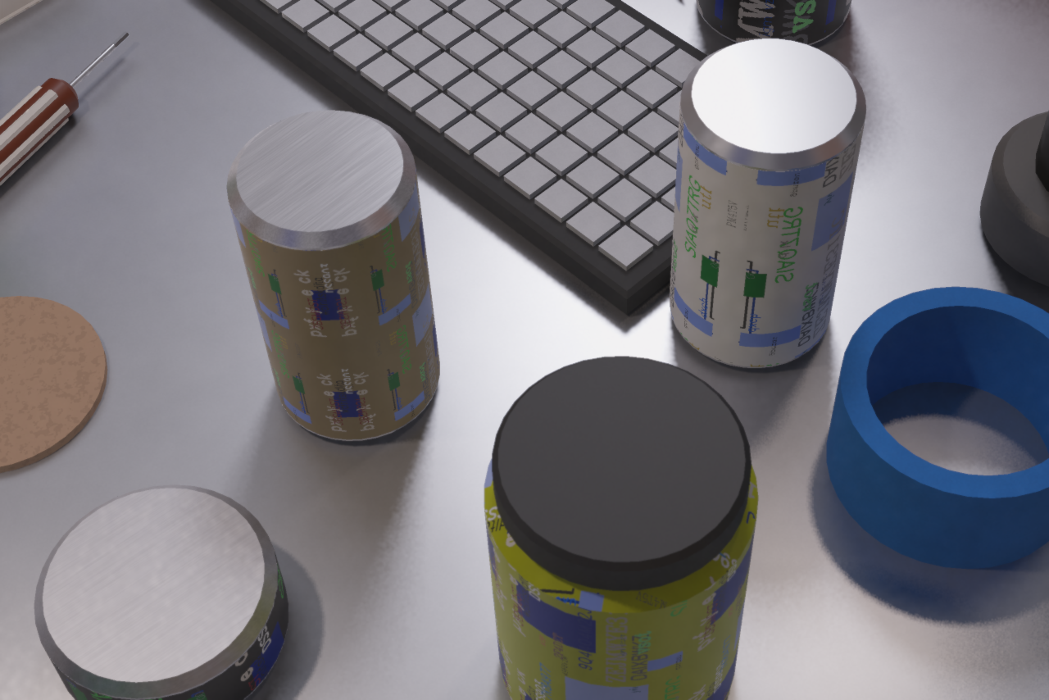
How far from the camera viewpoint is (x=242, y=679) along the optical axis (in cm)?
57.9

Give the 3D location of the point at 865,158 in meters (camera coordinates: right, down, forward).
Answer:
(0.151, -0.085, 0.743)

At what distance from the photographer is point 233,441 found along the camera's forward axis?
661mm

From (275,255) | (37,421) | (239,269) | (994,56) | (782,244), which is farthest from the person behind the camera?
(994,56)

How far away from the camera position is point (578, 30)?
77.5 centimetres

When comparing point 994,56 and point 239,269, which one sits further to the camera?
point 994,56

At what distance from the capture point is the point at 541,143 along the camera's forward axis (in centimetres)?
73.3

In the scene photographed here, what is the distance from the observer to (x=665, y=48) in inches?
30.14

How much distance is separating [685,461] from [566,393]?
0.141 feet

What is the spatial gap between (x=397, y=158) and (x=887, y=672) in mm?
249

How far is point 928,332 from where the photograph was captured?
64.0 cm

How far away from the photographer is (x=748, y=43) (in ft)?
2.010

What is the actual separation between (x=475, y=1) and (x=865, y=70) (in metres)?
0.185

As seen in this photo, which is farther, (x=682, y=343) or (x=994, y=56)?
(x=994, y=56)

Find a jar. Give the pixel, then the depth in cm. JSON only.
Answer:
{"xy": [619, 534], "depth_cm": 47.9}

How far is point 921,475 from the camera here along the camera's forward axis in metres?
0.584

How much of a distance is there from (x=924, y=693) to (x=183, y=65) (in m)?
0.447

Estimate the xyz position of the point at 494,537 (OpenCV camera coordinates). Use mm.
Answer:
(-9, 56, 503)
